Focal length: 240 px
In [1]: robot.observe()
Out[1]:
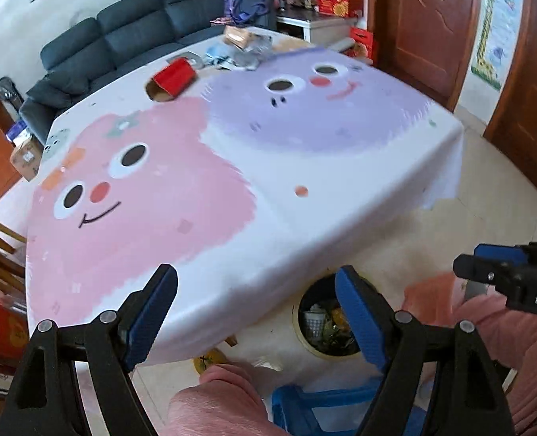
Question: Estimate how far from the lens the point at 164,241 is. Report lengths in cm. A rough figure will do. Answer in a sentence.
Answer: I'd estimate 22 cm.

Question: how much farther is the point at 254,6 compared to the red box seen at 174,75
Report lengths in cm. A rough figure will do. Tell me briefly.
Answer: by 100 cm

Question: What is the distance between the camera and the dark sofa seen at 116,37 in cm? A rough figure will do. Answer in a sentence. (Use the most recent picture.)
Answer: The depth is 133 cm.

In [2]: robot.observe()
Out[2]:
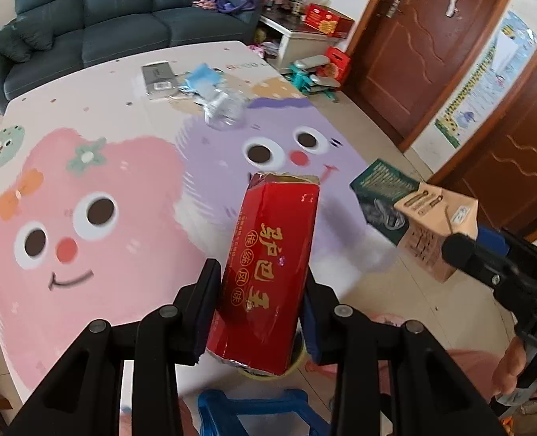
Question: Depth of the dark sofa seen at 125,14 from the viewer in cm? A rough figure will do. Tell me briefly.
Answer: Somewhere near 114 cm.

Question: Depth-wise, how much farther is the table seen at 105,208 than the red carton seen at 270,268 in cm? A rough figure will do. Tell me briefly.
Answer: Roughly 16 cm.

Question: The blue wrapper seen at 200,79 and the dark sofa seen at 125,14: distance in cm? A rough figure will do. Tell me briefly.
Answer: roughly 180 cm

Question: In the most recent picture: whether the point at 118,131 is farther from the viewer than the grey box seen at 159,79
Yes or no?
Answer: no

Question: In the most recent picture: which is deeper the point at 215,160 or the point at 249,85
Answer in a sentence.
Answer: The point at 249,85 is farther.

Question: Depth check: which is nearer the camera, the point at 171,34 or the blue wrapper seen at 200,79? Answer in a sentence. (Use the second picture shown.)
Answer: The blue wrapper seen at 200,79 is closer to the camera.

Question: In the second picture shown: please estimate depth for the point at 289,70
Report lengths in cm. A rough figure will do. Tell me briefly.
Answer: About 173 cm from the camera.

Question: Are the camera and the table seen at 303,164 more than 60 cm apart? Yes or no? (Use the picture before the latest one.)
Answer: no

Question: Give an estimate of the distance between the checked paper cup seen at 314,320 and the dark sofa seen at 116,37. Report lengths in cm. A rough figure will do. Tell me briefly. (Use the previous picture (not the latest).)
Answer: 237 cm or so.

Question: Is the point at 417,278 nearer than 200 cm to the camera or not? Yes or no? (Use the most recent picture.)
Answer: yes

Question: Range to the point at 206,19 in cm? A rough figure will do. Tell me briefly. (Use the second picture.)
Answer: Roughly 123 cm.

